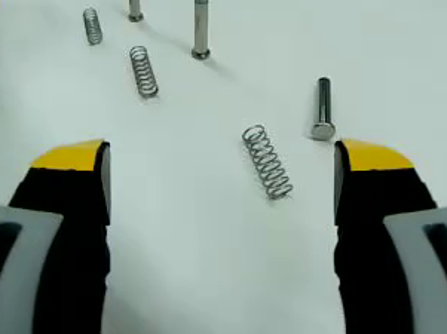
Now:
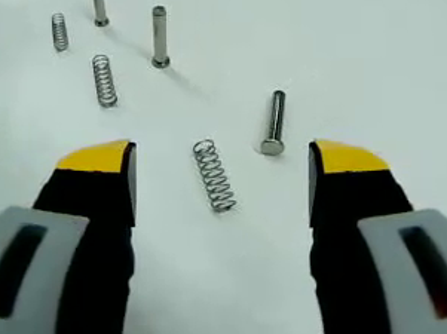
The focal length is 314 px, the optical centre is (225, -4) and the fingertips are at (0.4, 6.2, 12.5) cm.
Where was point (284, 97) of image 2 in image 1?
[330, 84]
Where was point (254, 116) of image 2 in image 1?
[301, 103]
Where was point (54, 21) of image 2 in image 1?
[85, 16]
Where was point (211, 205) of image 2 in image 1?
[266, 192]
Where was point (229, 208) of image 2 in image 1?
[284, 194]
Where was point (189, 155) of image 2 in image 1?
[238, 141]
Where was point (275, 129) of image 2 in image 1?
[324, 114]
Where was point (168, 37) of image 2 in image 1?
[208, 28]
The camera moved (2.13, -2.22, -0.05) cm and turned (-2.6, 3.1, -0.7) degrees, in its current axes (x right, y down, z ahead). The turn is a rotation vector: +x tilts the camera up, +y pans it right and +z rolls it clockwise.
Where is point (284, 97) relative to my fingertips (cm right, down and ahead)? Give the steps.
Match in image 1: (330, 84)
Lens distortion: significant, but it mostly cancels in the depth
With the camera's turn undone = (330, 84) rotated by (2.6, -3.1, 0.7) degrees = (309, 69)
Shift in y = 69 - 97 = -28 px
Pixels from centre = 69 - (-4) = 73 px
Depth = (focal length × move down - pixels from centre × move ahead) / shift = (314 × (-2.22) - 73 × (-0.05)) / (-28) = (-697.08 - (-3.65)) / (-28) = -693.43 / (-28) = 24.8 cm
Right of the camera ≈ 5.0 cm
Down from the camera ≈ 8.4 cm
Offset = (right, down, depth) - fingertips = (5.0, 8.4, 24.8) - (0.4, 6.2, 12.5) = (4.6, 2.2, 12.3) cm
Would closing now pinch that exact spot? no
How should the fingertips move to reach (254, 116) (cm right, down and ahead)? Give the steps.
Match in image 1: (301, 103)
Lens distortion: small
With the camera's turn undone = (301, 103) rotated by (2.6, -3.1, 0.7) degrees = (281, 87)
Shift in y = 87 - 116 = -29 px
Pixels from centre = 87 - (-4) = 91 px
Depth = (focal length × move down - pixels from centre × move ahead) / shift = (314 × (-2.22) - 91 × (-0.05)) / (-29) = (-697.08 - (-4.55)) / (-29) = -692.53 / (-29) = 23.9 cm
Right of the camera ≈ 2.4 cm
Down from the camera ≈ 9.6 cm
Offset = (right, down, depth) - fingertips = (2.4, 9.6, 23.9) - (0.4, 6.2, 12.5) = (2.0, 3.4, 11.4) cm
Would closing now pinch that exact spot? no
